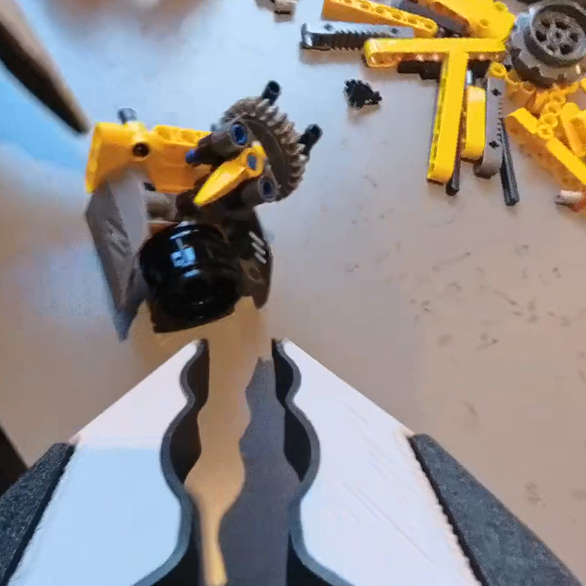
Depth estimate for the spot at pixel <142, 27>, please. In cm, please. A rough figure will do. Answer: 24 cm
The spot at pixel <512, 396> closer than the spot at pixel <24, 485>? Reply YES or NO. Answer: NO
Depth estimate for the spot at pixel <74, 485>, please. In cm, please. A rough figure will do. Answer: 8 cm
